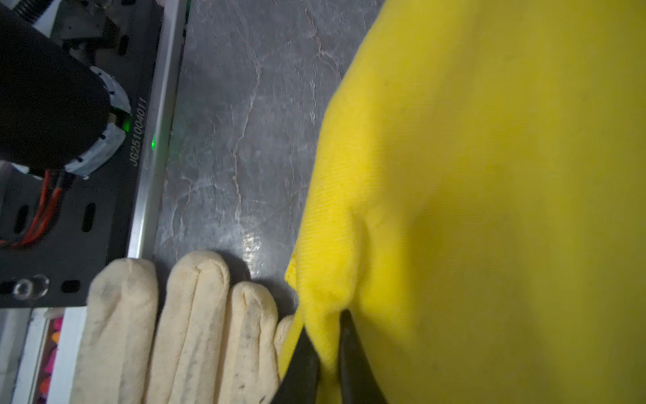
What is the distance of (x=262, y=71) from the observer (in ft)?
0.50

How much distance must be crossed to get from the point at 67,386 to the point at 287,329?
0.12m

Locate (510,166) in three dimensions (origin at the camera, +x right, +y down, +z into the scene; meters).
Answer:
(0.098, -0.016, 0.118)

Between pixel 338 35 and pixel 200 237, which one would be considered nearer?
pixel 200 237

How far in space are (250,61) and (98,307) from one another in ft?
0.52

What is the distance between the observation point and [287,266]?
12.4 cm

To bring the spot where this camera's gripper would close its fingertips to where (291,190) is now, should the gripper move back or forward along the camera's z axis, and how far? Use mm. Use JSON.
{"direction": "forward", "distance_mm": 39}

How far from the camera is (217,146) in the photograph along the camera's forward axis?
0.468 feet

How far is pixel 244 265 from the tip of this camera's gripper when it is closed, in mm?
56

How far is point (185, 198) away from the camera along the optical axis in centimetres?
13.7

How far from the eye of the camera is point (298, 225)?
0.425 ft

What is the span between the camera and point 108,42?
0.15 metres

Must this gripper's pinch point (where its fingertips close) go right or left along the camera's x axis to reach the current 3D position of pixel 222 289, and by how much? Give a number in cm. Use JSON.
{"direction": "left", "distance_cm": 5.1}

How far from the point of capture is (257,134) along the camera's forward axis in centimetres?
14.3

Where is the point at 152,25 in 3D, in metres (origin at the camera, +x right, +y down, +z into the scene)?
(-0.121, -0.115, 0.160)

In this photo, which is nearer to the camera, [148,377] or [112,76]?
[148,377]

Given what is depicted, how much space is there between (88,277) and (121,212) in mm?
35

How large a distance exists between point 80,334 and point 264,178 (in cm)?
12.5

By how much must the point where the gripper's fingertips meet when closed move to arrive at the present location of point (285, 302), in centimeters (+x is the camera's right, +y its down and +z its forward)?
(-2.0, 0.1, 2.5)

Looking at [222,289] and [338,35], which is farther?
[338,35]

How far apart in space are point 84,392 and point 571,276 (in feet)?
0.79

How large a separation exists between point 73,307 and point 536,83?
0.27m

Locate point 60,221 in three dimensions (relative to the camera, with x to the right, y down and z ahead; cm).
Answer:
(-14.9, 1.2, 12.8)

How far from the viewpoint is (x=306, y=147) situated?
0.459 ft

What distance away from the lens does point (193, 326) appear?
0.11m
